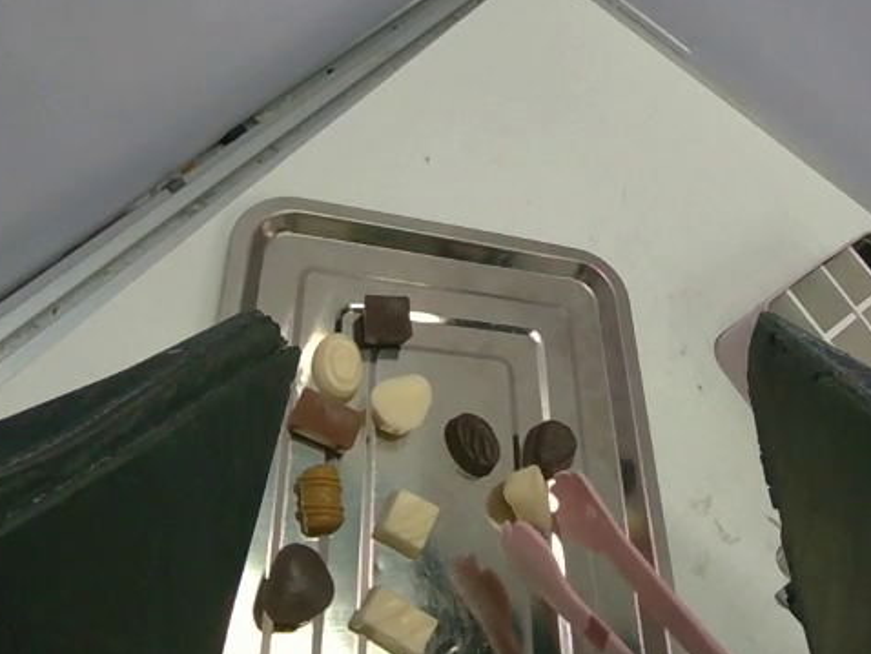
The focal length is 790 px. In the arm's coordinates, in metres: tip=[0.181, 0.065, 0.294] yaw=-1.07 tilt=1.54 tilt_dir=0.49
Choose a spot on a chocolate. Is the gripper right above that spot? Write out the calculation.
Chocolate: pixel (469, 434)
Where the gripper would land: (276, 609)
Offset right in the image ≈ 0.085 m
Offset up in the image ≈ 0.099 m
Image right, in the arm's axes = (cos(yaw), sin(yaw)) = (cos(-1.07), sin(-1.07)) = (0.480, -0.877)
Image up, in the arm's axes = (-sin(yaw), cos(yaw)) = (0.877, 0.480)
Move = offset right × image right + offset up × image up = 0.085 × (0.480, -0.877) + 0.099 × (0.877, 0.480) = (0.128, -0.027) m
Goal = tip + move = (0.181, 0.065) + (0.128, -0.027) = (0.309, 0.038) m
Length of the move = √(0.128² + (-0.027)²) = 0.131 m
Lined up (within 0.02 m)? 0.131 ≥ 0.02, so no
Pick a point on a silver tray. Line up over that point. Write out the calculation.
Silver tray: pixel (522, 348)
Where the gripper would land: (276, 609)
Offset right in the image ≈ 0.120 m
Offset up in the image ≈ 0.167 m
Image right, in the arm's axes = (cos(yaw), sin(yaw)) = (cos(-1.07), sin(-1.07)) = (0.480, -0.877)
Image up, in the arm's axes = (-sin(yaw), cos(yaw)) = (0.877, 0.480)
Move = offset right × image right + offset up × image up = 0.120 × (0.480, -0.877) + 0.167 × (0.877, 0.480) = (0.204, -0.025) m
Goal = tip + move = (0.181, 0.065) + (0.204, -0.025) = (0.385, 0.040) m
Length of the move = √(0.204² + (-0.025)²) = 0.206 m
Lined up before moving (within 0.02 m)? 0.206 ≥ 0.02, so no
